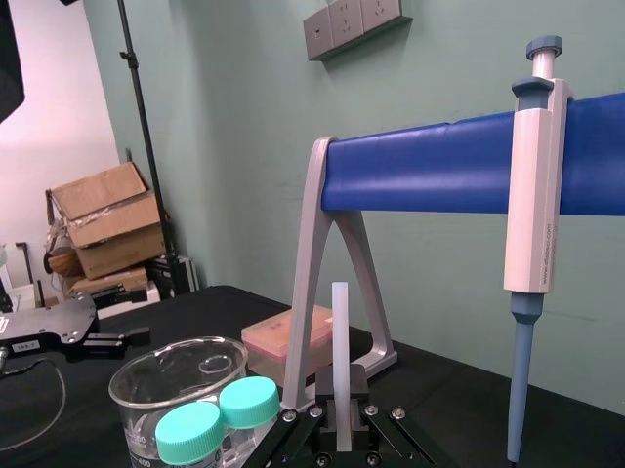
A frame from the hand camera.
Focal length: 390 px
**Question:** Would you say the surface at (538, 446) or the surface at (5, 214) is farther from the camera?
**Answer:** the surface at (5, 214)

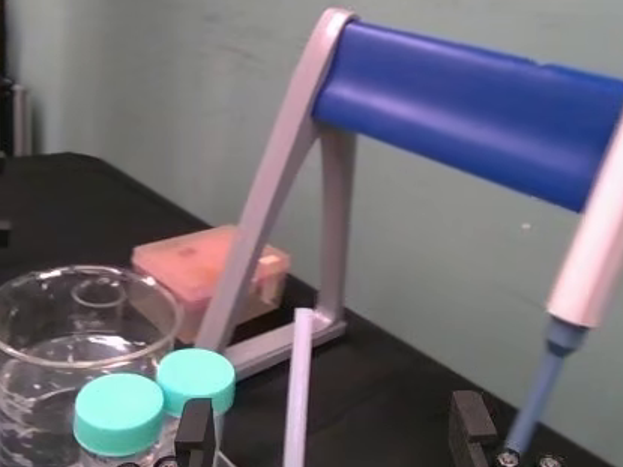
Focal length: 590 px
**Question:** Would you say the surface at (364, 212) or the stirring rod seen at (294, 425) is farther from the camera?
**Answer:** the surface at (364, 212)

